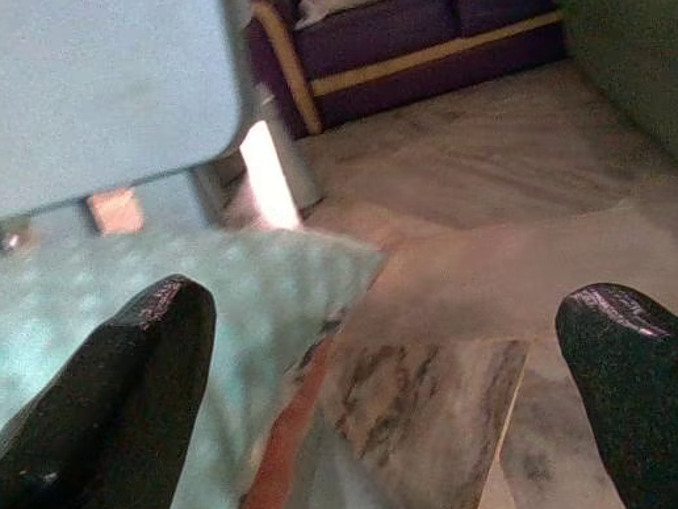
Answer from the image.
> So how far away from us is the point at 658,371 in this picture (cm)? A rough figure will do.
The depth is 7cm.
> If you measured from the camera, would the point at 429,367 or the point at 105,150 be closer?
The point at 105,150 sits closer.
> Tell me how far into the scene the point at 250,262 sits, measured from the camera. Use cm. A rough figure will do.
The point at 250,262 sits about 28cm away.
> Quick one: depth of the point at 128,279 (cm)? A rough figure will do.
Depth: 25cm.
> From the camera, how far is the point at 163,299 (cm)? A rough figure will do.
The camera is 9cm from the point at 163,299.
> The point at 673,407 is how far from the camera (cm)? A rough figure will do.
That's 7cm.
